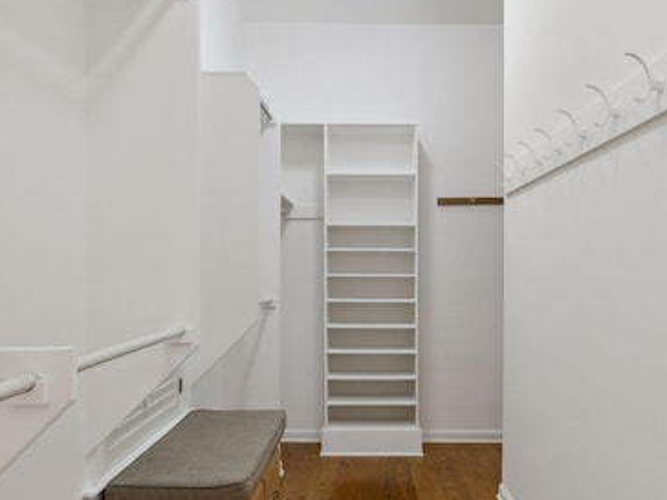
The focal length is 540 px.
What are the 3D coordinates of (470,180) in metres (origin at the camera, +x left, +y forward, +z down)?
(-1.01, 3.86, -0.50)

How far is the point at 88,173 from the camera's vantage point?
1.69 metres

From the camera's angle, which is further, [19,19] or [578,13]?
[578,13]

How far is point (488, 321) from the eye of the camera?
3777 mm

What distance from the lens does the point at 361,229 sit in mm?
3851

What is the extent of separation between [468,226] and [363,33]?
157 centimetres

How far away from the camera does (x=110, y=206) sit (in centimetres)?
168

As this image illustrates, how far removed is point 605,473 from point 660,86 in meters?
1.07

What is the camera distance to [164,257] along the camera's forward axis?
5.34ft

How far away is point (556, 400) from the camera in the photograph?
6.32ft

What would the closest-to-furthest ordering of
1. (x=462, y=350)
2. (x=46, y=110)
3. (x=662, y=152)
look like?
(x=662, y=152)
(x=46, y=110)
(x=462, y=350)

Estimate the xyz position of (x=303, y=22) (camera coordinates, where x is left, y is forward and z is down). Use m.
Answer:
(0.20, 3.95, -1.61)

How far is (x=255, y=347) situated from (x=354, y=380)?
71 cm

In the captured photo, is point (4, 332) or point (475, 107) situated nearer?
point (4, 332)

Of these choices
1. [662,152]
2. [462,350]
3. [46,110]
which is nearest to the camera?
[662,152]

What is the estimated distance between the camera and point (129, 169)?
1.68 meters

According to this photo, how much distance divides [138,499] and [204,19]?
2265 millimetres

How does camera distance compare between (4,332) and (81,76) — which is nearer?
(4,332)

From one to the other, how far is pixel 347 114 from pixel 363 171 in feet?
1.50

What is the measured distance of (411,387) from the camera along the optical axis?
371 centimetres

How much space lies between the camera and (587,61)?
5.54 ft

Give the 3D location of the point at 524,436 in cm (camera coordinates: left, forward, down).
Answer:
(-89, 235, 86)

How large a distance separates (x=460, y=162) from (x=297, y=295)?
1531mm
